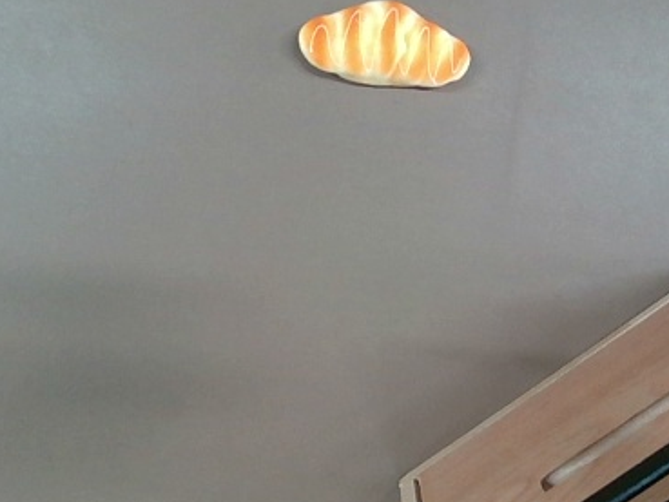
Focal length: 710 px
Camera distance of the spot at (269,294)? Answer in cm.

59.2 centimeters

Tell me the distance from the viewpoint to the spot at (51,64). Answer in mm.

580 millimeters

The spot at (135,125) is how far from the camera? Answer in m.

0.582 meters

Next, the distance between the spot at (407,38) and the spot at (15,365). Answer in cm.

42.2 centimeters

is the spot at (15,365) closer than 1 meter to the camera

yes

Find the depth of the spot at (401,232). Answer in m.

0.582 meters

